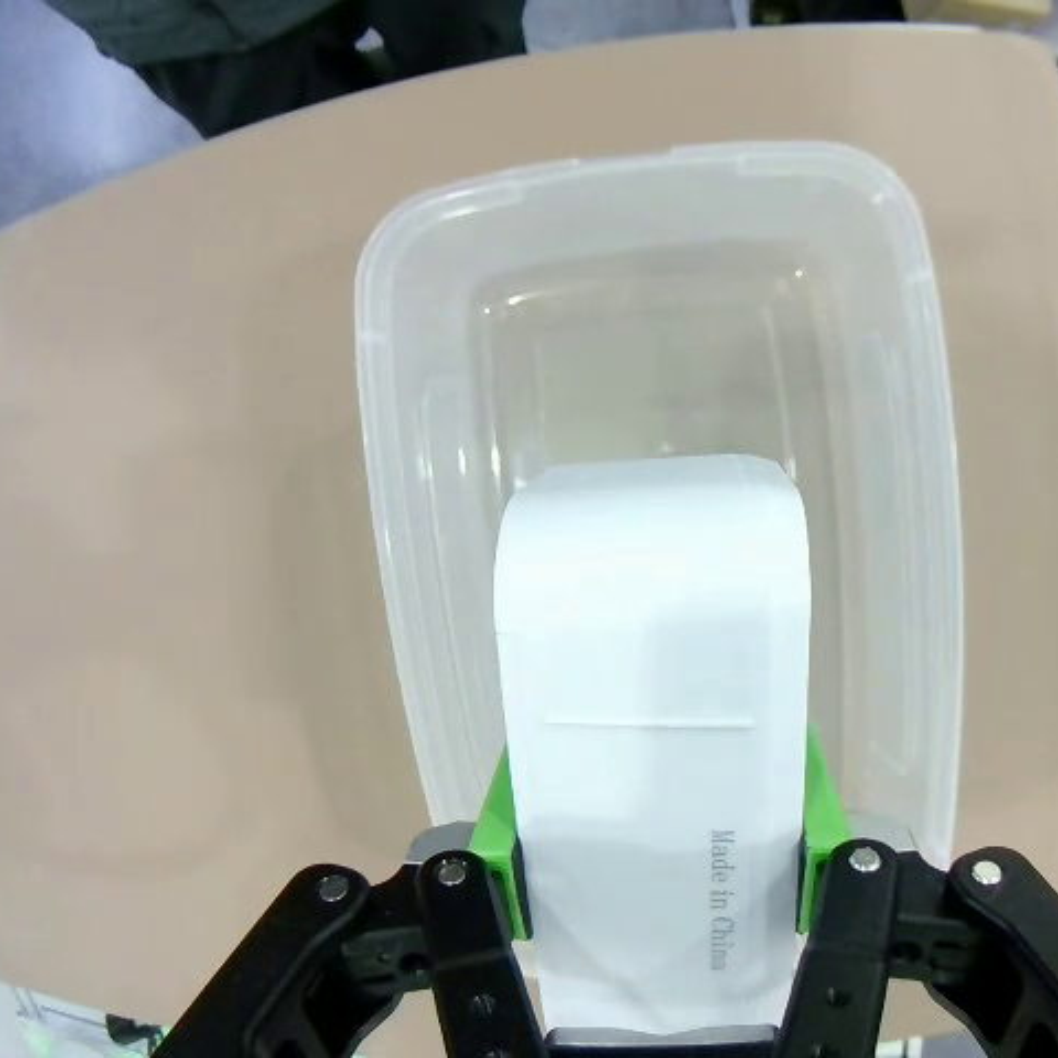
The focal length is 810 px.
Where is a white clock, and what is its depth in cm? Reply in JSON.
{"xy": [655, 686], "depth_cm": 10.7}
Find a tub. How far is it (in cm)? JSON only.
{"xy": [424, 397], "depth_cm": 31.6}
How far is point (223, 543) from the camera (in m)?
0.398
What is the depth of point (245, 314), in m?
0.375
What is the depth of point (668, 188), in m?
0.271
